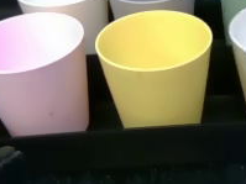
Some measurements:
Input: Estimate the true distance between the tray at 167,137 and the spot at 51,179.
[a] 8.9cm [b] 5.8cm
Output: a
Input: Find how much deeper the spot at 227,88 is than the spot at 11,112 in this image.
[a] 4.1cm [b] 2.7cm [c] 1.8cm [d] 6.2cm
Output: d
Input: What's the camera depth reading for the tray at 167,137?
[a] 54.8cm [b] 13.0cm [c] 26.7cm [d] 112.6cm
Output: c
Input: quick check: the spot at 10,20 or the spot at 227,125 closer to cam?
[a] the spot at 10,20 [b] the spot at 227,125
Output: b
Input: Estimate how far from the lens the spot at 52,79 is.
[a] 26.1cm [b] 17.9cm
Output: a
